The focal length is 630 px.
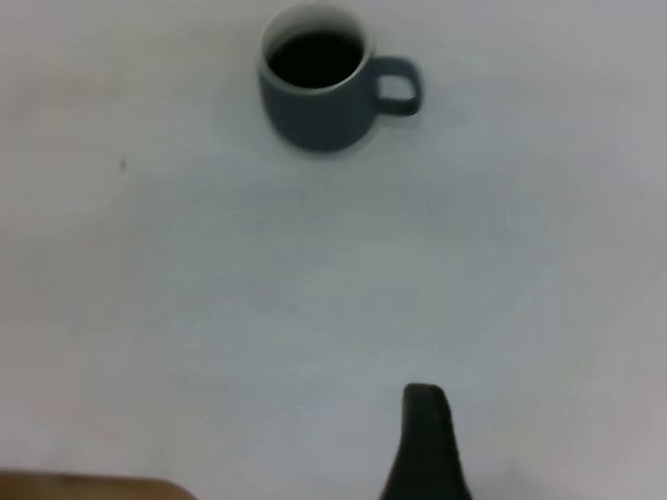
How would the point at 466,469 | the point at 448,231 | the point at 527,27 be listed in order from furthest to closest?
the point at 527,27 > the point at 448,231 > the point at 466,469

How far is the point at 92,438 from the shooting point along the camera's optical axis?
44.6 centimetres

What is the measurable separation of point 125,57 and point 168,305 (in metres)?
0.232

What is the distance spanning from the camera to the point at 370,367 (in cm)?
45.9

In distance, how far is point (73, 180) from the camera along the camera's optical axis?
518mm

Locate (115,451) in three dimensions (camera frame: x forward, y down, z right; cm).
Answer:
(44.2, 13.6, -14.7)

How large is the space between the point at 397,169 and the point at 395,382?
0.567 ft

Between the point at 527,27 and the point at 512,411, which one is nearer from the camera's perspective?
the point at 512,411

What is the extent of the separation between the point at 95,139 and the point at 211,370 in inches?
8.71

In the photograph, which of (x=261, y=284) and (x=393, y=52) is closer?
(x=261, y=284)

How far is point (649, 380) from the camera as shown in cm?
45.4

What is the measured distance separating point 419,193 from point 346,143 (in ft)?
0.235

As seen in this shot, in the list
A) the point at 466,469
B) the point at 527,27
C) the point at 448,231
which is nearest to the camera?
the point at 466,469

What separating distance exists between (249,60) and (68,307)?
0.256 meters

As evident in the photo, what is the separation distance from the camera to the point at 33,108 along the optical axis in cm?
54.1

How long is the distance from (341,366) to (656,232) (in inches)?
10.36

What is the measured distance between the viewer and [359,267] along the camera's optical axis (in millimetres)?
487

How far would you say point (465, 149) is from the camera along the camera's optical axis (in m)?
0.520

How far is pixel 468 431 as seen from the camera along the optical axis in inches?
17.45

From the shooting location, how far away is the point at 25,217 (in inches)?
19.96

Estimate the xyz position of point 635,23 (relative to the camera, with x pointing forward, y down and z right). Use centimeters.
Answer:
(56.1, -20.4, 27.0)

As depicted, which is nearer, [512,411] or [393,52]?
[512,411]

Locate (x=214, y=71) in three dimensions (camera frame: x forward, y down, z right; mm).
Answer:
(552, -160, -98)
